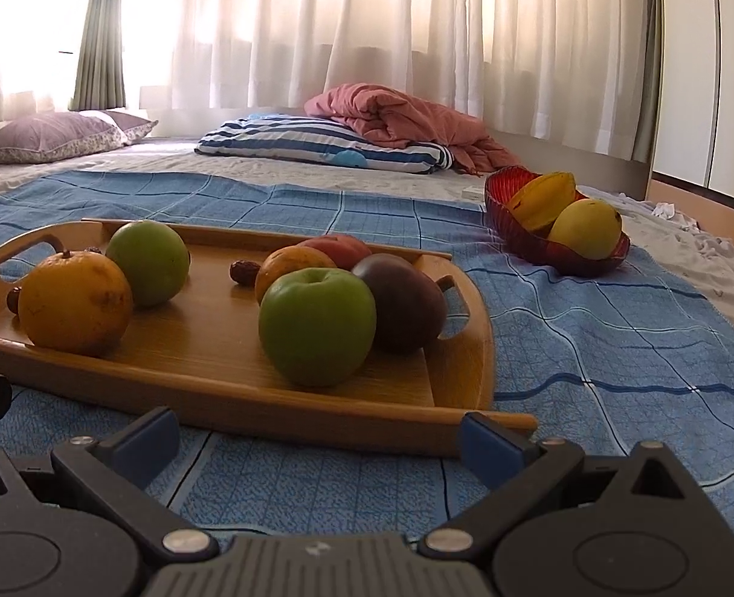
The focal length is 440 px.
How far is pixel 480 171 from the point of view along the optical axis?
4.734 ft

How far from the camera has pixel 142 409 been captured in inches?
7.38

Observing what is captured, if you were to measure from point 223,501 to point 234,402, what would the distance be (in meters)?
0.044

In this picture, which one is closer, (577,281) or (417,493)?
(417,493)

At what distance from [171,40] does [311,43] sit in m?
0.572

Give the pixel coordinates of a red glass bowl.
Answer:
[548, 248]

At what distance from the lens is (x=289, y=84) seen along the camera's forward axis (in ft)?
5.194

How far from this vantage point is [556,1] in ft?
4.560

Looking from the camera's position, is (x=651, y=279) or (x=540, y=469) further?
(x=651, y=279)

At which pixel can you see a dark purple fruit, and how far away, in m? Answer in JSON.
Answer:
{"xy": [406, 303], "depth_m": 0.246}

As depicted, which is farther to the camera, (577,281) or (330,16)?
(330,16)

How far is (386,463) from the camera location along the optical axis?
18.9cm

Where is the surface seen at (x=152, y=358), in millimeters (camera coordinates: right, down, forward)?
(-119, 34, 230)

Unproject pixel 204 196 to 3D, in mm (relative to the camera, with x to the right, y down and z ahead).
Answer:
(-232, -149, 610)

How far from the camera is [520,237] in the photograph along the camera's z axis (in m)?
0.516

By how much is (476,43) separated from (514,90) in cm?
23.1

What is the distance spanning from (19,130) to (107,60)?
0.535 m

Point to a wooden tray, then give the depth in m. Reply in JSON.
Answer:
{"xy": [203, 396], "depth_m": 0.184}

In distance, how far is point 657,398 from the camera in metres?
0.254

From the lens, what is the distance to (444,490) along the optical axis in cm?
17.6
